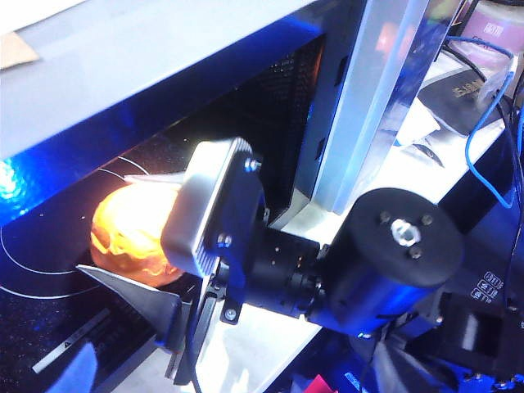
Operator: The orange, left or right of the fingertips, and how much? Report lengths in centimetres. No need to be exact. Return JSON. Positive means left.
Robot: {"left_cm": 9}
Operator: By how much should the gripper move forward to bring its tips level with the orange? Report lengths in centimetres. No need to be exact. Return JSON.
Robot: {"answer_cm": 13}
